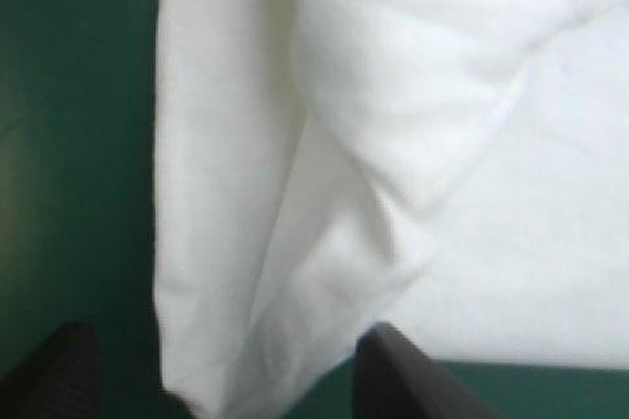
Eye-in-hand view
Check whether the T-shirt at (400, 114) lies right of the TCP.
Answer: yep
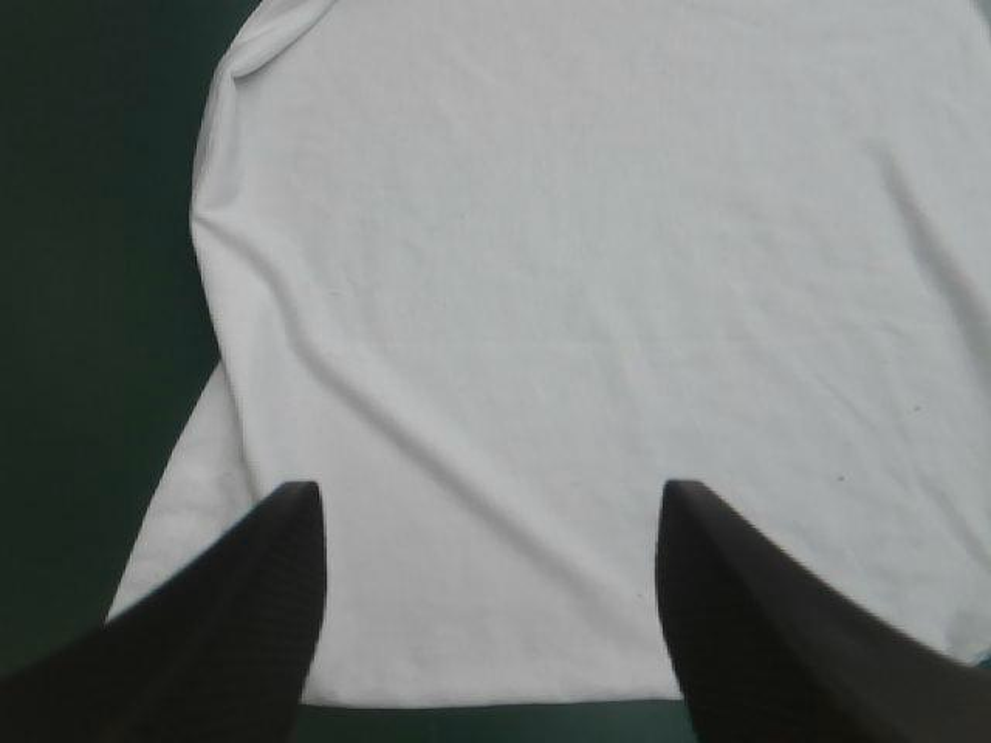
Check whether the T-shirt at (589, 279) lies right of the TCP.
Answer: yep
